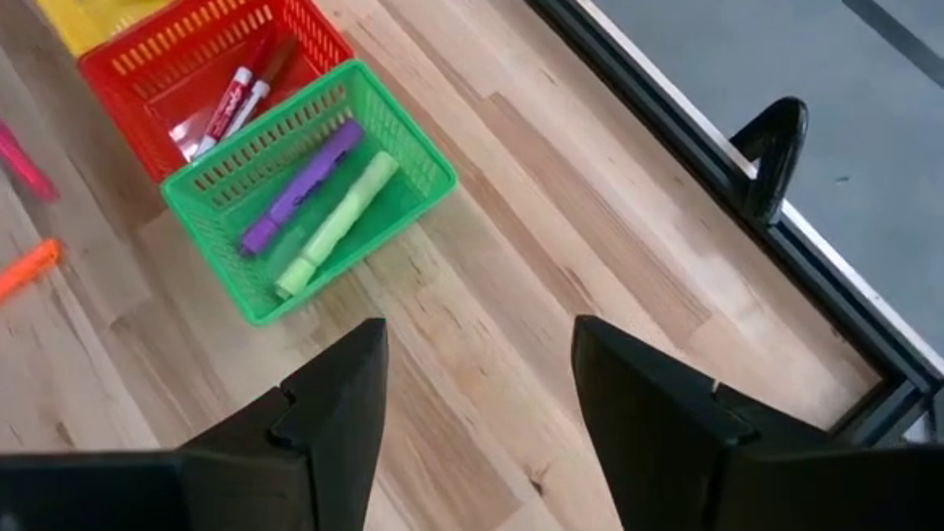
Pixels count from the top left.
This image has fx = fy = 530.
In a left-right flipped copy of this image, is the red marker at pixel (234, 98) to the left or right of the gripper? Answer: right
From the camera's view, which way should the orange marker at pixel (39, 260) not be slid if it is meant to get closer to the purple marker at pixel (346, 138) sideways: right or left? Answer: left
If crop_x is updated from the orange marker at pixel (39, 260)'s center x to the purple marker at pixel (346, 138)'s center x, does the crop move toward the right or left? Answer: right
